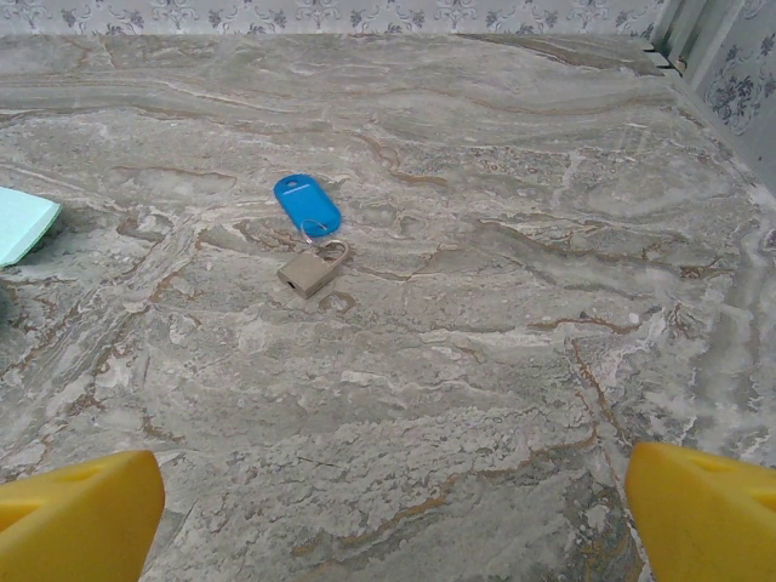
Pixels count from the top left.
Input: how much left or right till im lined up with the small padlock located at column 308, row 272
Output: I'd say 3.5 centimeters left.
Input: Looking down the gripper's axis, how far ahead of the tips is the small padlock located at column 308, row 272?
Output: 11.8 centimeters more.
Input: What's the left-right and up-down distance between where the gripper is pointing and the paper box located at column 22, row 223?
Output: 16.7 centimeters left and 0.9 centimeters up, then it's aligned.
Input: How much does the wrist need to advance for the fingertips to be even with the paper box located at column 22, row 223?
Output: 13.7 centimeters or so.
